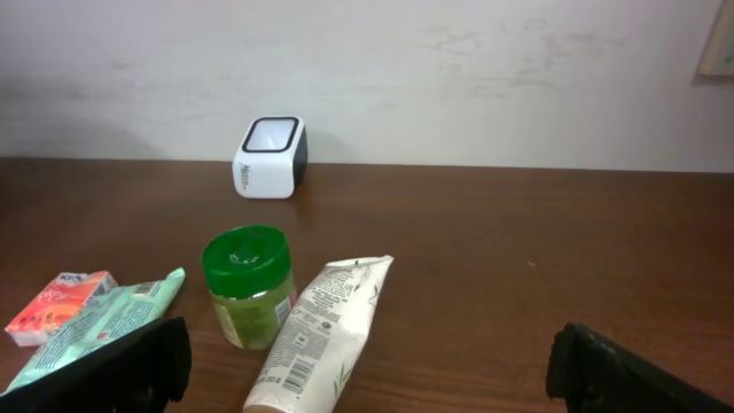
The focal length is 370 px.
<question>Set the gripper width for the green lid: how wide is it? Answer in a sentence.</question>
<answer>A grasp on the green lid requires a jaw opening of about 6.2 centimetres.</answer>
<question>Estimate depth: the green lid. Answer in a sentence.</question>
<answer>The distance between the lens and the green lid is 27.9 centimetres.</answer>
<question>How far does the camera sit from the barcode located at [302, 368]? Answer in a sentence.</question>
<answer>The barcode located at [302, 368] lies at roughly 23.9 centimetres from the camera.</answer>
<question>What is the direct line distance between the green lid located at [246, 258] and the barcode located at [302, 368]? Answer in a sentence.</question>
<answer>The vector from the green lid located at [246, 258] to the barcode located at [302, 368] has a length of 9.1 centimetres.</answer>
